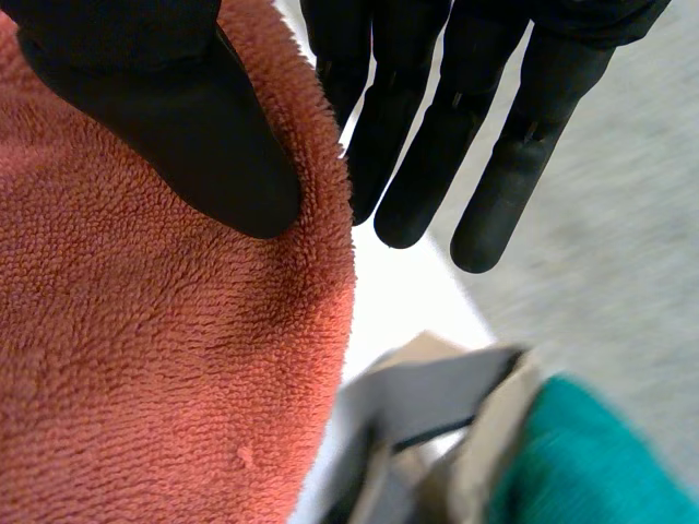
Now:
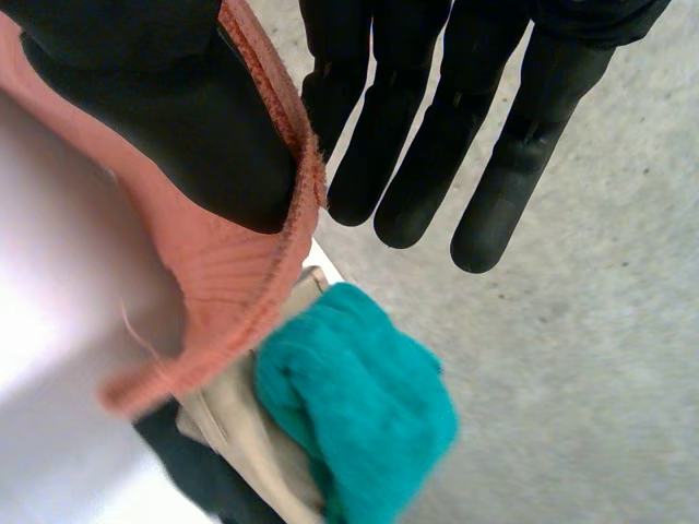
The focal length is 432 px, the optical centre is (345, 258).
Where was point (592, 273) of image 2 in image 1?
out of view
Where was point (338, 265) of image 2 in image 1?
[489, 327]
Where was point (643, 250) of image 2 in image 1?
out of view
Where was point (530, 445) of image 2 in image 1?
out of view
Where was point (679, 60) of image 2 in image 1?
out of view
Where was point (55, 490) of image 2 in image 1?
out of view
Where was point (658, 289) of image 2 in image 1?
out of view
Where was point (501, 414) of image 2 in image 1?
out of view
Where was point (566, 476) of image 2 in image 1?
out of view
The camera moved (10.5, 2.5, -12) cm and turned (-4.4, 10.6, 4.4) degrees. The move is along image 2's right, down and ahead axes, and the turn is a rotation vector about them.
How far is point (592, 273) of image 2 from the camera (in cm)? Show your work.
In image 1: out of view, so can't triangulate
Estimated depth ≈ 63.5 cm
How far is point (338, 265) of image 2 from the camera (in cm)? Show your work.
In image 1: (489, 327)
Lens distortion: small
With the camera's turn undone = (489, 327) rotated by (4.4, -10.6, -4.4) degrees = (407, 283)
Parallax in x = 407 − 338 = 69 px
Pixels from centre = 407 − 345 = 62 px
Depth = (focal length × move right − pixels from centre × move ahead) / parallax = (432 × 10.5 − 62 × (-12)) / 69 = (4536 − (-744)) / 69 = 5280 / 69 = 76.5 cm
